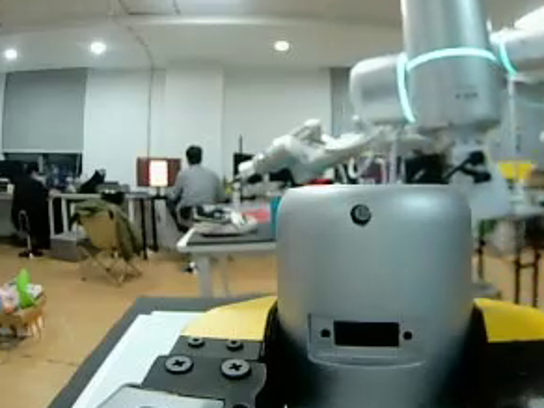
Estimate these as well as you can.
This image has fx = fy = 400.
camera range to point (276, 103) (cm): 492
range to point (81, 325) (cm): 248
point (384, 13) / point (252, 2) distance (cm): 136
